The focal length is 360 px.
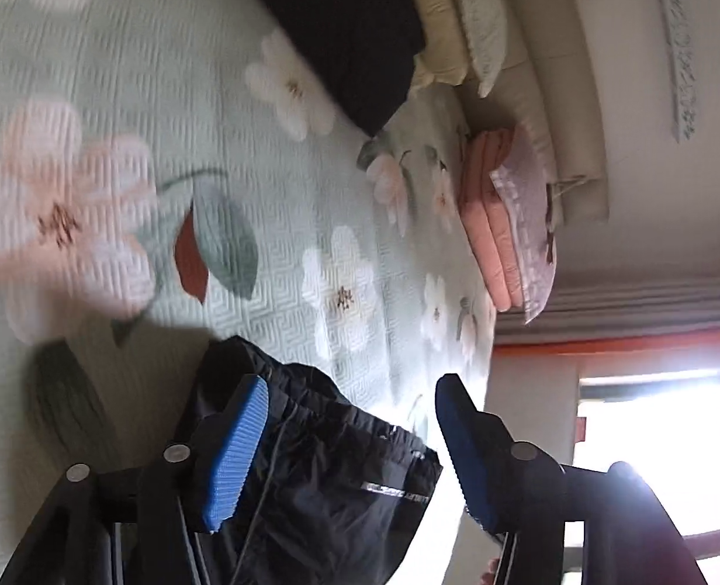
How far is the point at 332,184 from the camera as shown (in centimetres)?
55.3

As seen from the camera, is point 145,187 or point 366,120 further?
point 366,120

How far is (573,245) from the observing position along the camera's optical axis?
192.8 centimetres

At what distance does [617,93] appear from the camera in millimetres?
1182

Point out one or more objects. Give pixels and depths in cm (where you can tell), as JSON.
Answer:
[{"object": "bright window", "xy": [666, 449]}, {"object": "pillows", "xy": [467, 5], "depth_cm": 65.7}]

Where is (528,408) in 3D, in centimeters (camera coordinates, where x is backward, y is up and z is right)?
(-177.4, -64.9, 93.4)

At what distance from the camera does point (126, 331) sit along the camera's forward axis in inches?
10.56

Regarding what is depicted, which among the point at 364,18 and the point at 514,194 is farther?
the point at 514,194

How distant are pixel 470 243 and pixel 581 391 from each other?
4.042 feet

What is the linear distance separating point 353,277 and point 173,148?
0.351 m

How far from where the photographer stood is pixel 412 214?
814 millimetres

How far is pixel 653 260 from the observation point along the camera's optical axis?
1740 millimetres

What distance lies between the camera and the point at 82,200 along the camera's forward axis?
233mm

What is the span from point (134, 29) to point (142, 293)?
11.31 inches

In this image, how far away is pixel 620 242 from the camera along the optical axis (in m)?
1.759

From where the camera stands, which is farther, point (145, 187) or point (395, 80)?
point (395, 80)

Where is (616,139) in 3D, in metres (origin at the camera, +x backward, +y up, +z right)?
(-1.353, 0.754, 1.292)

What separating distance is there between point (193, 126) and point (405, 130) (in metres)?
0.611
